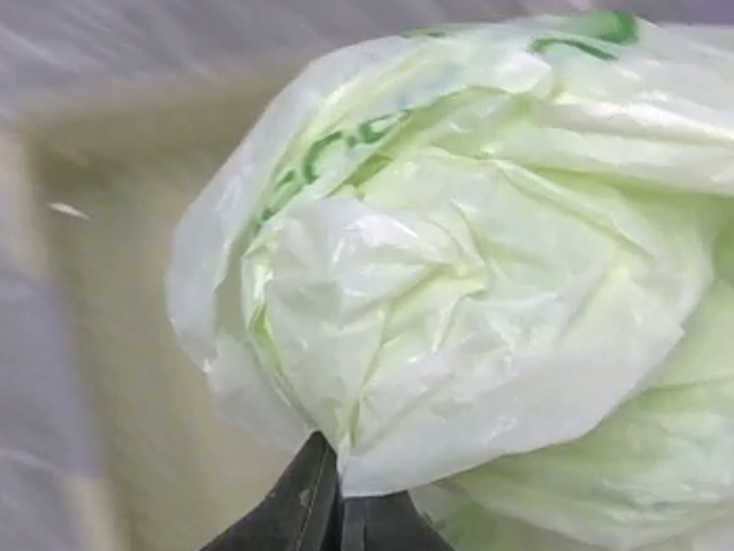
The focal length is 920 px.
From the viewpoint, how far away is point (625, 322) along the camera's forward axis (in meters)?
0.119

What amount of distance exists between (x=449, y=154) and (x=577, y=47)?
2.3 cm

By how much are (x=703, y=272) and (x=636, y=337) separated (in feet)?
0.045

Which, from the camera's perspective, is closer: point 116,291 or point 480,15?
point 116,291

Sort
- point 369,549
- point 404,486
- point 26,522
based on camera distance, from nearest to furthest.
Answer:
1. point 369,549
2. point 404,486
3. point 26,522

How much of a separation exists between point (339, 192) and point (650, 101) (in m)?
0.044

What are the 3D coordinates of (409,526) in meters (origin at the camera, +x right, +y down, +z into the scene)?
(0.005, 0.028, 0.101)

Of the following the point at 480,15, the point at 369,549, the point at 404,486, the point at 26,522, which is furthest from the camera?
the point at 480,15

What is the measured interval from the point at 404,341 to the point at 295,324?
0.054 ft

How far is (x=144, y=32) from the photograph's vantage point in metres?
0.453

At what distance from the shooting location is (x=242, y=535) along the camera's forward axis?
0.099m

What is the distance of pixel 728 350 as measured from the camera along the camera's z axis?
0.134 metres

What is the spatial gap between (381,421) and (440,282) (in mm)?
20

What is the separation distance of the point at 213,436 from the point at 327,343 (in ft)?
1.099

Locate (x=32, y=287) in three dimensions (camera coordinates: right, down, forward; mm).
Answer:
(-156, 6, 428)

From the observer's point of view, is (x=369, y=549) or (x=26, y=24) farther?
(x=26, y=24)

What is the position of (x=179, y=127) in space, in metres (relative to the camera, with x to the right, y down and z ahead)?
(-0.084, -0.066, 0.419)

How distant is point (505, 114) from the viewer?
0.127 meters

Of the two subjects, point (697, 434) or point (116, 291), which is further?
point (116, 291)

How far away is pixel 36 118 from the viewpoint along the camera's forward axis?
357 millimetres

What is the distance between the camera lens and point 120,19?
450 mm

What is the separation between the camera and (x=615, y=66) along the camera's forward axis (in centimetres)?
12.6

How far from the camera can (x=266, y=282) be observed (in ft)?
0.433
